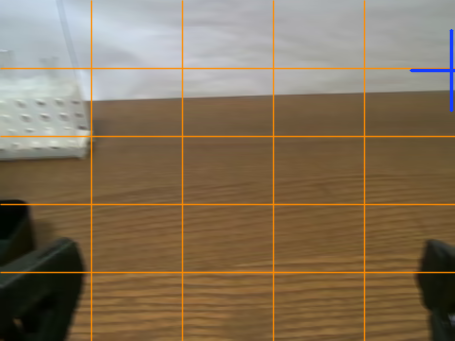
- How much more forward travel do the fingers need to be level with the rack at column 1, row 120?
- 27.8cm
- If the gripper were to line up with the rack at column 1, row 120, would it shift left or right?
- left
